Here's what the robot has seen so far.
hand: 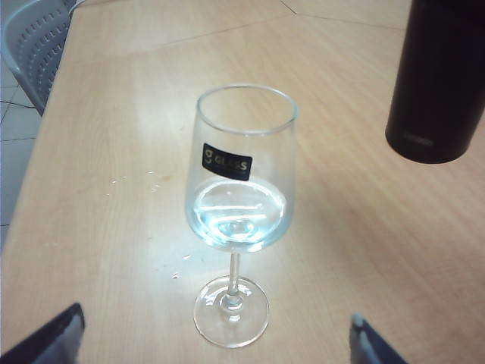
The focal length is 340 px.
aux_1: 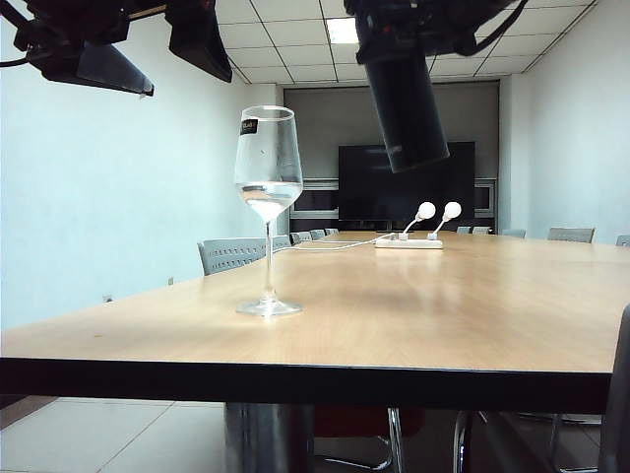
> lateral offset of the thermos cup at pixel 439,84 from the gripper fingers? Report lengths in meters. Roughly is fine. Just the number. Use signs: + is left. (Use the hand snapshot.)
-0.12
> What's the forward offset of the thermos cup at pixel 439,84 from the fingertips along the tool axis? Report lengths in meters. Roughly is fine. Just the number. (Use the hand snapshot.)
0.15
